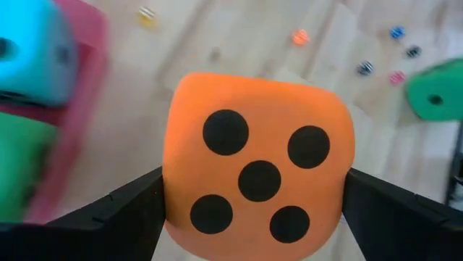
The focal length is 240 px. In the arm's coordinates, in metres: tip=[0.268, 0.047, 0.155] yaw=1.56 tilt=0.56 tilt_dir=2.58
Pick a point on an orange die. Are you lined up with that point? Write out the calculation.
Orange die: at (257, 159)
Where the gripper would land: (255, 173)
Gap right in the image ~ -0.007 m
Gap up in the image ~ 0.006 m
Image right, in the arm's axes = (cos(yaw), sin(yaw)) = (cos(1.56), sin(1.56)) = (0.011, 1.000)
Image up, in the arm's axes = (-sin(yaw), cos(yaw)) = (-1.000, 0.011)
Move = gap right * image right + gap up * image up = -0.007 * (0.011, 1.000) + 0.006 * (-1.000, 0.011) = (-0.006, -0.007) m
New position = tip + move = (0.268, 0.047) + (-0.006, -0.007) = (0.262, 0.040) m
Length of the move = sqrt((-0.006)**2 + (-0.007)**2) = 0.009 m
Lined up (within 0.02 m)? 0.009 < 0.02, so yes
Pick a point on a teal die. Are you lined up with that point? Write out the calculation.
Teal die: at (39, 62)
Where the gripper would land: (255, 173)
Gap right in the image ~ -0.129 m
Gap up in the image ~ 0.077 m
Image right, in the arm's axes = (cos(yaw), sin(yaw)) = (cos(1.56), sin(1.56)) = (0.011, 1.000)
Image up, in the arm's axes = (-sin(yaw), cos(yaw)) = (-1.000, 0.011)
Move = gap right * image right + gap up * image up = -0.129 * (0.011, 1.000) + 0.077 * (-1.000, 0.011) = (-0.078, -0.128) m
New position = tip + move = (0.268, 0.047) + (-0.078, -0.128) = (0.190, -0.081) m
Length of the move = sqrt((-0.078)**2 + (-0.128)**2) = 0.150 m
Lined up (within 0.02 m)? 0.150 >= 0.02, so no
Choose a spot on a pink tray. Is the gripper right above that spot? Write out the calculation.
Pink tray: at (51, 116)
Where the gripper would land: (255, 173)
Gap right in the image ~ -0.142 m
Gap up in the image ~ 0.047 m
Image right, in the arm's axes = (cos(yaw), sin(yaw)) = (cos(1.56), sin(1.56)) = (0.011, 1.000)
Image up, in the arm's axes = (-sin(yaw), cos(yaw)) = (-1.000, 0.011)
Move = gap right * image right + gap up * image up = -0.142 * (0.011, 1.000) + 0.047 * (-1.000, 0.011) = (-0.049, -0.141) m
New position = tip + move = (0.268, 0.047) + (-0.049, -0.141) = (0.219, -0.094) m
Length of the move = sqrt((-0.049)**2 + (-0.141)**2) = 0.149 m
Lined up (within 0.02 m)? 0.149 >= 0.02, so no
